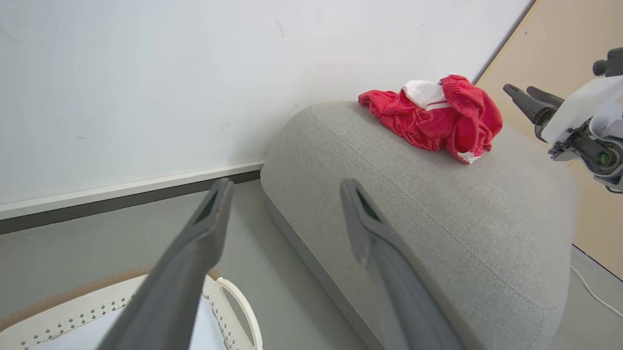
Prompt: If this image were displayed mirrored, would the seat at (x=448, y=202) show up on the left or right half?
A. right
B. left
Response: B. left

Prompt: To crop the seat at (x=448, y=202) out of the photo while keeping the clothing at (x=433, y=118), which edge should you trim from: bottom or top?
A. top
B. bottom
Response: B. bottom

